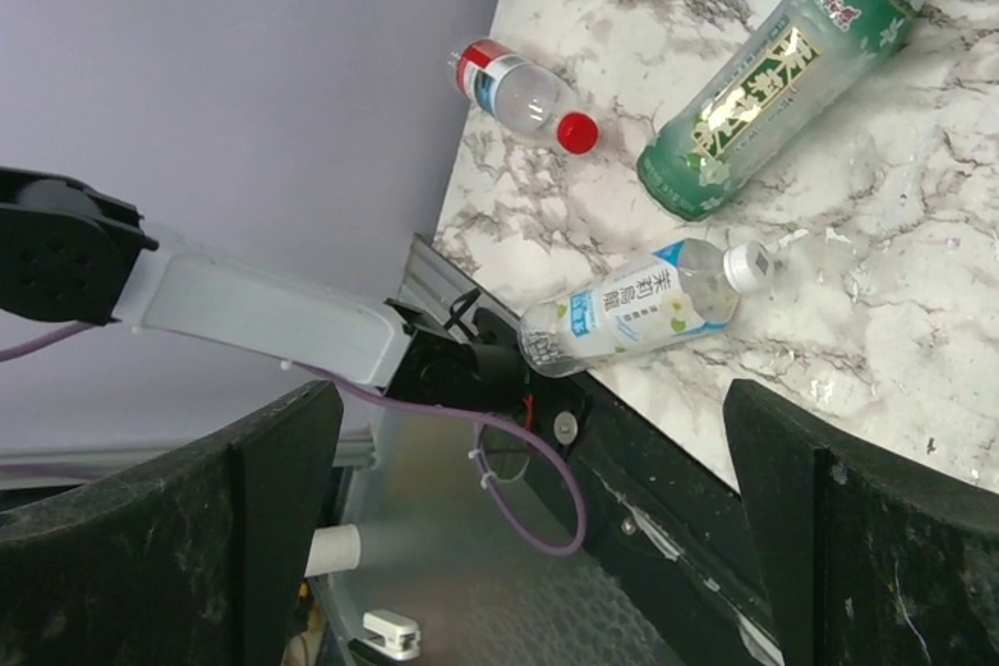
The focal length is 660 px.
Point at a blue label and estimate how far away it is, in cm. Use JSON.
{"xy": [583, 303], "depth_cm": 47.4}
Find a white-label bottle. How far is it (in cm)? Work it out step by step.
Pixel: (668, 297)
Edge pixels: (634, 260), (660, 348)
Span in pixels = sqrt((660 - 634)^2 + (348 - 260)^2) = 92 px
True span ≈ 6.1 cm
Distance = focal length * true span / span in pixels = 660 * 6.1 / 92 = 43.8 cm
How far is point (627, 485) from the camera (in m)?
0.514
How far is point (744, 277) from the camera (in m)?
0.392
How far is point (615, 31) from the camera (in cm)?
56.5
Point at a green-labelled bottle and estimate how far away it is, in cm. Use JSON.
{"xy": [837, 26], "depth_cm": 34.0}
